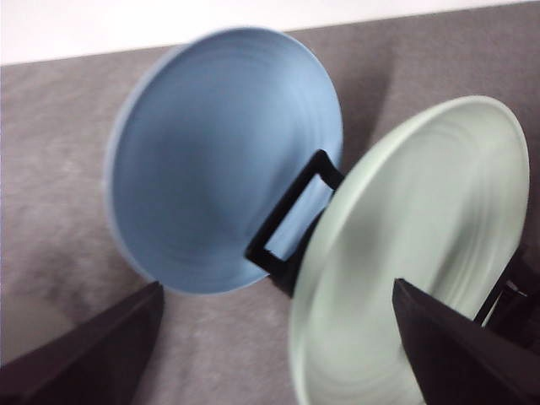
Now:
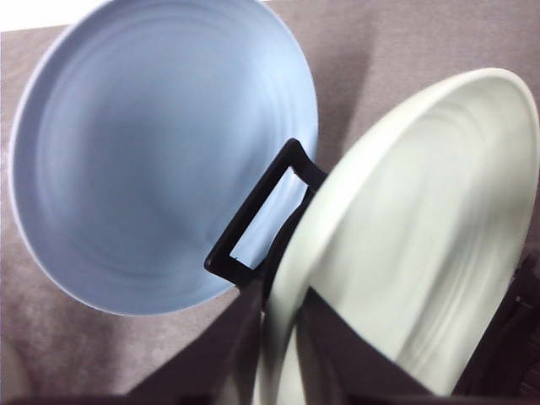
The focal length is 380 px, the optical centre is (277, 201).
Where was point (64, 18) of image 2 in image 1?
[120, 44]
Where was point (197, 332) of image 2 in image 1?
[234, 316]
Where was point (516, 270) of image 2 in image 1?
[511, 259]
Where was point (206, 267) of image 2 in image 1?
[244, 256]
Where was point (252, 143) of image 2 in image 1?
[285, 153]
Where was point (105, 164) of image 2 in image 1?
[170, 169]
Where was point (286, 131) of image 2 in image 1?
[314, 142]
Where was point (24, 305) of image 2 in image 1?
[86, 292]
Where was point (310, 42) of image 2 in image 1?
[336, 65]
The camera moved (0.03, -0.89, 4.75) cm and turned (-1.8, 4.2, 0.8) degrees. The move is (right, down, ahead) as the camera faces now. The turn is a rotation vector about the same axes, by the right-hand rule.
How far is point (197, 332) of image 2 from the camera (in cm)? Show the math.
Match in image 1: (234, 316)
Lens distortion: small
Without the rotation = (234, 316) rotated by (1.8, -4.2, -0.8) degrees = (208, 305)
Disparity in y = 305 - 332 = -27 px
Pixels from centre = 305 - 201 = 104 px
Depth = (focal length × move down - pixels from centre × move ahead) / disparity = (380 × (-0.89) - 104 × 4.75) / (-27) = (-338.2 - 494) / (-27) = -832.2 / (-27) = 30.8 cm
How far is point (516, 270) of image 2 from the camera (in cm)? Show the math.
Match in image 1: (511, 259)
Lens distortion: small
Without the rotation = (511, 259) rotated by (1.8, -4.2, -0.8) degrees = (474, 242)
Disparity in x = 474 - 516 = -42 px
Pixels from centre = 474 - 277 = 197 px
Depth = (focal length × move right - pixels from centre × move ahead) / disparity = (380 × 0.03 - 197 × 4.75) / (-42) = (11.4 - 935.75) / (-42) = -924.35 / (-42) = 22.0 cm
